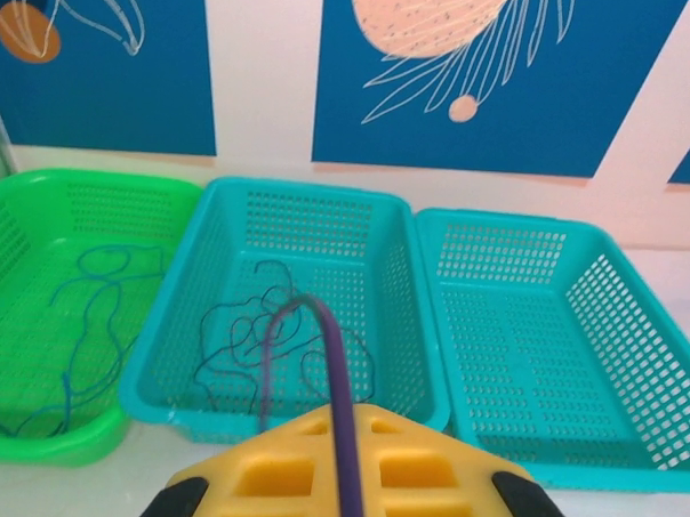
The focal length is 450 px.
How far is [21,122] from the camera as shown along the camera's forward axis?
1.758 ft

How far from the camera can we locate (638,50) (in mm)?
543

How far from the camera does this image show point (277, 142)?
58.1cm

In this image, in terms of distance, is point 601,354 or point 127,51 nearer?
point 127,51

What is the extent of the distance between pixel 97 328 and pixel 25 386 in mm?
88

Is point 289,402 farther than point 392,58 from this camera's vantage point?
No

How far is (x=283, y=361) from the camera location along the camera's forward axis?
0.499 metres

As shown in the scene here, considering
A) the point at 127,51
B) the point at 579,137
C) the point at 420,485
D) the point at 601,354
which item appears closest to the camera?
the point at 420,485

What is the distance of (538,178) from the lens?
0.650 metres

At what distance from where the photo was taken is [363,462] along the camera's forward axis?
6.8 centimetres

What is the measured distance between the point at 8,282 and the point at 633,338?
28.61 inches

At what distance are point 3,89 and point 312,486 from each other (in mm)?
631

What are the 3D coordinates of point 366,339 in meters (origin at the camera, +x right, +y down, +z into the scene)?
(0.025, 0.097, 0.536)

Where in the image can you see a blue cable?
(104,253)

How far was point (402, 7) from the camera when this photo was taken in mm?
490

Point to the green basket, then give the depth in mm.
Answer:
(46, 445), 312 mm

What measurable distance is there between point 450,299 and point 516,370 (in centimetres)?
12.5

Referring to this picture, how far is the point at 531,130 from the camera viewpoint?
0.599 m

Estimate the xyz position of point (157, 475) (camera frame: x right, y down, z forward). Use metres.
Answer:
(-0.167, 0.193, 0.395)

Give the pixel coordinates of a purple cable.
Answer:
[334,365]
